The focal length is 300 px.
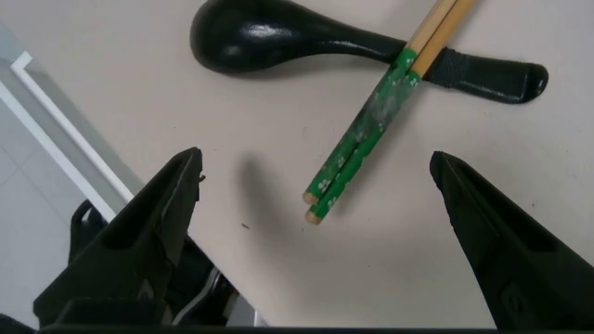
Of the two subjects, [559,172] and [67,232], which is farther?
[67,232]

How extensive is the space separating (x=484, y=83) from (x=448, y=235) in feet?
0.27

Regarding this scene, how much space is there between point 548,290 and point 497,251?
0.02 metres

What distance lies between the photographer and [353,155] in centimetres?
13.7

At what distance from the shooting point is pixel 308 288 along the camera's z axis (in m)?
0.18

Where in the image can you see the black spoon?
(277,42)

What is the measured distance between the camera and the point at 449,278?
0.539ft

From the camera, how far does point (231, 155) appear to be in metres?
0.18

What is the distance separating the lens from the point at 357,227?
176mm

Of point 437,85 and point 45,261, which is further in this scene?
point 45,261

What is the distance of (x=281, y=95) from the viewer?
18.1 cm

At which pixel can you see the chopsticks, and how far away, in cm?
(372, 130), 13.6 cm

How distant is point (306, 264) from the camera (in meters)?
0.18

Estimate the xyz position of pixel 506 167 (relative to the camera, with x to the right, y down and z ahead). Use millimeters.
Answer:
(111, 2, 160)

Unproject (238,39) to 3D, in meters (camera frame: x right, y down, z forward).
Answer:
(-0.028, -0.061, 0.149)

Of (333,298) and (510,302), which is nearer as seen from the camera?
(510,302)

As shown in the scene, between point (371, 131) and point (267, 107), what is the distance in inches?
2.83

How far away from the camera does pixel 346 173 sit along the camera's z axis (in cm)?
13.8

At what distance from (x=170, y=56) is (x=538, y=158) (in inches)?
8.45
